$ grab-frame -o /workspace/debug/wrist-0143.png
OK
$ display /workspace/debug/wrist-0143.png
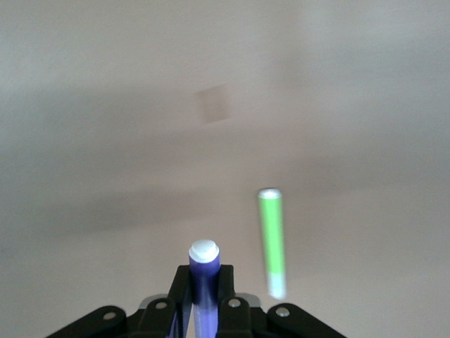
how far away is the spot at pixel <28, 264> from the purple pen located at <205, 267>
The actual distance between the purple pen located at <205, 267> and the spot at pixel <28, 264> is close to 24.0 centimetres.

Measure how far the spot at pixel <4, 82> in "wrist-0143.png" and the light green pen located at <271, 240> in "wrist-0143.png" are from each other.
In the real scene, the spot at pixel <4, 82> in "wrist-0143.png" and the light green pen located at <271, 240> in "wrist-0143.png" are separated by 27.7 centimetres, point to point.

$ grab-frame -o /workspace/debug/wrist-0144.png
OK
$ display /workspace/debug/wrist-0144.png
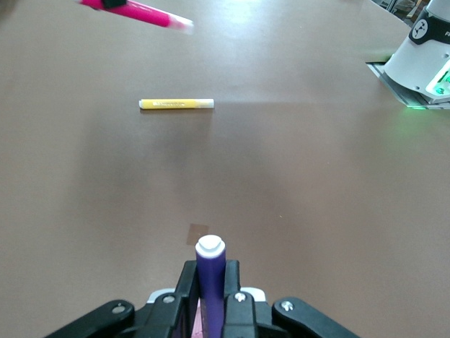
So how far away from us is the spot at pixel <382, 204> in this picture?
The estimated depth of the spot at pixel <382, 204> from the camera is 41.1 centimetres.

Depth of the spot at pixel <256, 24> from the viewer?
The spot at pixel <256, 24> lies at roughly 81.2 centimetres from the camera.

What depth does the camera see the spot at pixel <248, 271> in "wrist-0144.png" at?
The depth of the spot at pixel <248, 271> in "wrist-0144.png" is 32.4 centimetres.

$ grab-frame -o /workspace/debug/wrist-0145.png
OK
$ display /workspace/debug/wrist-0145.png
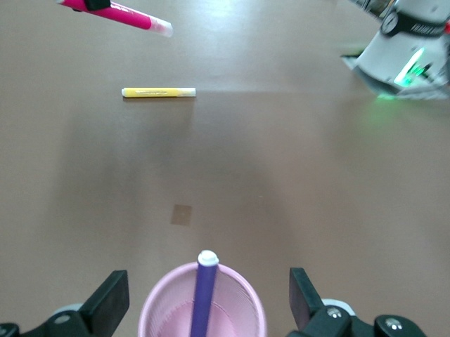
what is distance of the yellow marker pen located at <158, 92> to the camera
From the look of it, the yellow marker pen located at <158, 92> is 50.5 centimetres from the camera.

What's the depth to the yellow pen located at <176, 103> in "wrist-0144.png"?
Looking through the camera, the yellow pen located at <176, 103> in "wrist-0144.png" is about 50.9 centimetres away.

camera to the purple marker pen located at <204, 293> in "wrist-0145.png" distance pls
The purple marker pen located at <204, 293> in "wrist-0145.png" is at a depth of 17.9 centimetres.

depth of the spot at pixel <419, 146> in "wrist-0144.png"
The z-distance from the camera to the spot at pixel <419, 146> in "wrist-0144.png" is 51.0 centimetres.

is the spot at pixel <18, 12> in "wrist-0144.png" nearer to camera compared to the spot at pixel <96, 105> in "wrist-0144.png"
No

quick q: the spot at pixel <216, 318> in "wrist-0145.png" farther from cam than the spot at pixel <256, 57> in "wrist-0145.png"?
No

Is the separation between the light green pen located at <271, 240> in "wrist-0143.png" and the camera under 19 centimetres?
No

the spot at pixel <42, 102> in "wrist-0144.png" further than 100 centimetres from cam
No

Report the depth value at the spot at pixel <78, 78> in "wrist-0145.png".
The depth of the spot at pixel <78, 78> in "wrist-0145.png" is 51.5 centimetres.

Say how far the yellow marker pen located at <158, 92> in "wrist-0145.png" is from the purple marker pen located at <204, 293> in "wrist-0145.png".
From the yellow marker pen located at <158, 92> in "wrist-0145.png" to the purple marker pen located at <204, 293> in "wrist-0145.png" it is 41.3 centimetres.

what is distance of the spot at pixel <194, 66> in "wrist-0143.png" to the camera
The distance from the camera to the spot at pixel <194, 66> in "wrist-0143.png" is 24.0 centimetres.

